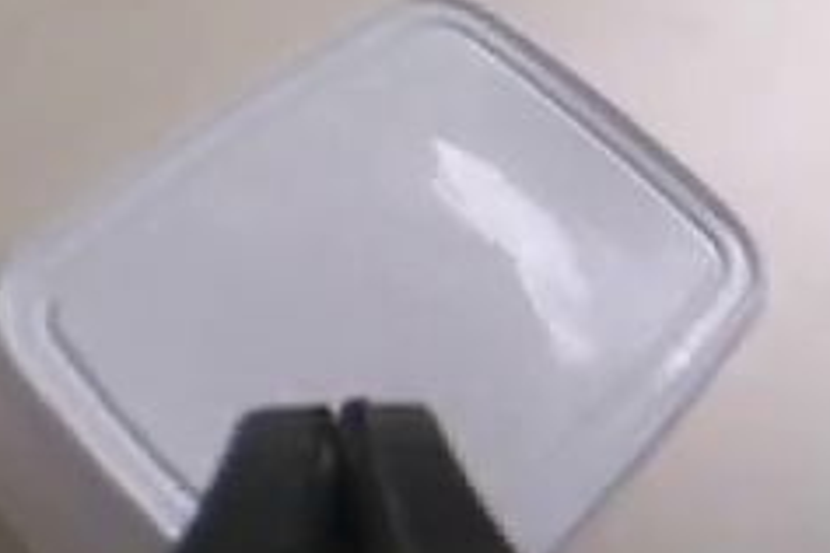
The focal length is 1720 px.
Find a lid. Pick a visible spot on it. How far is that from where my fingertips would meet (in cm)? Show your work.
Where the fingertips would meet: pixel (343, 532), depth ≈ 12.0 cm
Lid: pixel (432, 222), depth ≈ 42.3 cm
Forward = object depth - fingertip depth = 42.3 - 12.0 = 30.3 cm
Right of the fingertips ≈ 2.6 cm
Down from the fingertips ≈ 0.5 cm
Straight-line distance = sqrt(forward^2 + right^2 + down^2) = sqrt(30.3^2 + 2.6^2 + 0.5^2) = 30.4 cm
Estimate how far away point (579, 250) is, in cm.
43.2
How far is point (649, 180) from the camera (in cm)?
45.4
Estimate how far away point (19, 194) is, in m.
0.470
